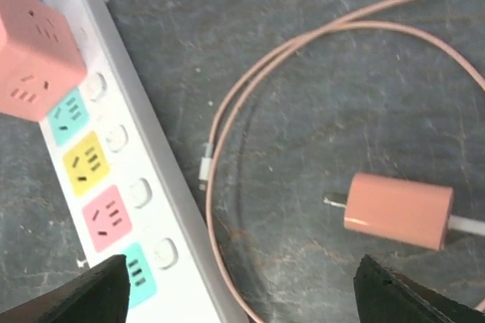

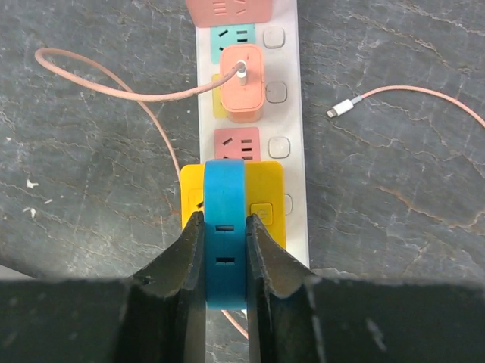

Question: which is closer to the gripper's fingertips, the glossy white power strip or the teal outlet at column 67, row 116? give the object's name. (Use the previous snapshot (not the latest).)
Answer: glossy white power strip

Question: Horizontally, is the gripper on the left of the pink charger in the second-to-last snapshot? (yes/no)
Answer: no

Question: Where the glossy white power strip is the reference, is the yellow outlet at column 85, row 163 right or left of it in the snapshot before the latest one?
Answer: left

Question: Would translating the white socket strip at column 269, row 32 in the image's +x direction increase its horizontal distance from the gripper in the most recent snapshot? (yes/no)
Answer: yes

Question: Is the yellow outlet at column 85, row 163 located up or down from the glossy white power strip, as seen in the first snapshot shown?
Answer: up

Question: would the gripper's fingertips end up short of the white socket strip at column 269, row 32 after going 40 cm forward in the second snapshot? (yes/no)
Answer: no

